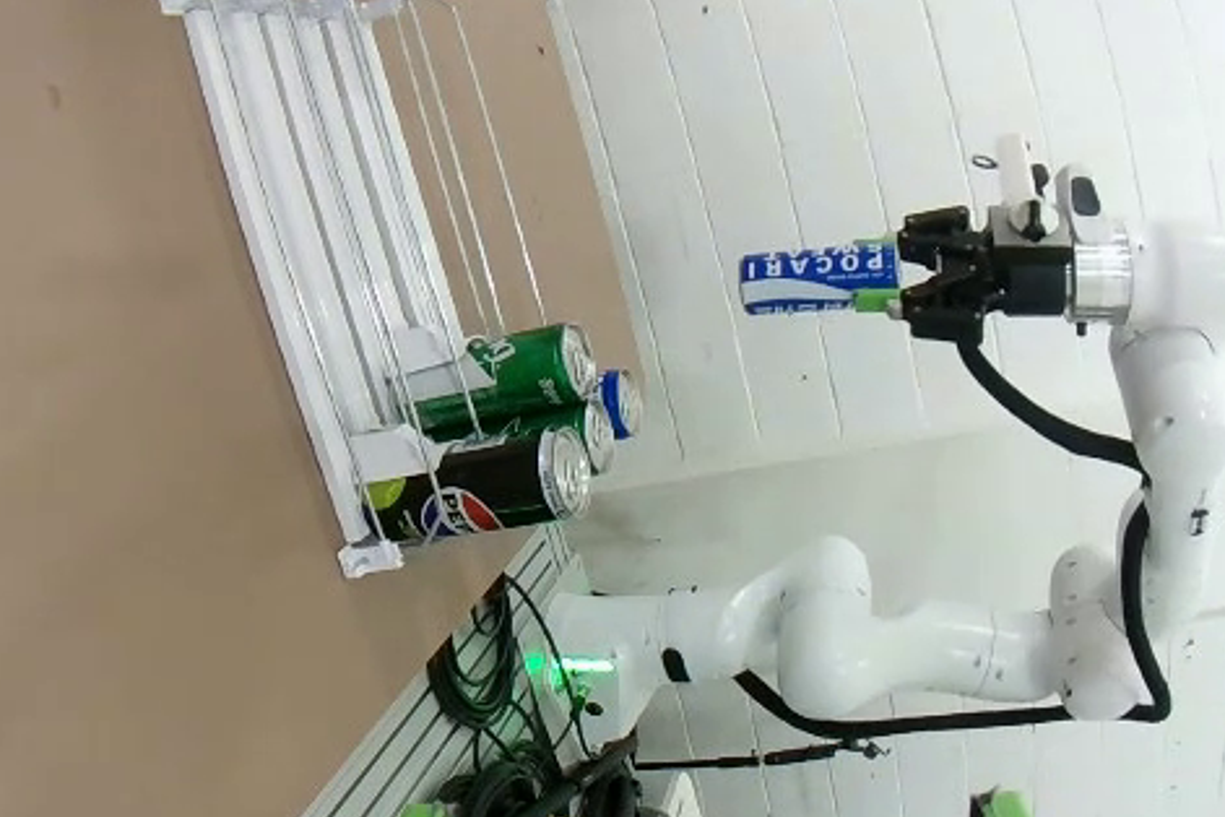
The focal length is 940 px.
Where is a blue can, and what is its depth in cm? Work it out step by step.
Position in the image: (817, 282)
Endpoints: (739, 281), (898, 274)
Span in pixels = sqrt((898 - 739)**2 + (281 - 274)**2) = 159 px
True span ~ 13.0 cm
Depth = focal length * true span / span in pixels = 940 * 13.0 / 159 = 76.9 cm
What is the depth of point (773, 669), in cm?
105.4
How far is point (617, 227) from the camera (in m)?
2.029
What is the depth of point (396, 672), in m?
0.611
